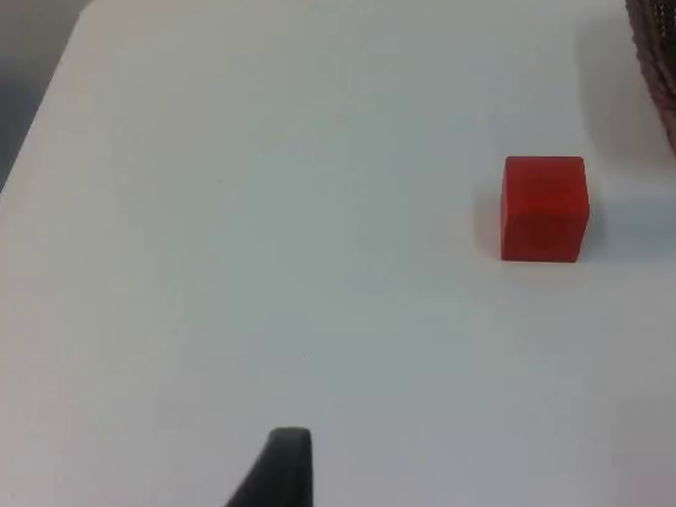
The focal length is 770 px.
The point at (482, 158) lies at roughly 58 cm from the camera.
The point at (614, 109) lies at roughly 60 cm from the camera.
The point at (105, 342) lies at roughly 49 cm from the camera.
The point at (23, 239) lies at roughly 56 cm from the camera.
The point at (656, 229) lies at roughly 52 cm from the camera.
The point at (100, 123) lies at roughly 64 cm from the camera.
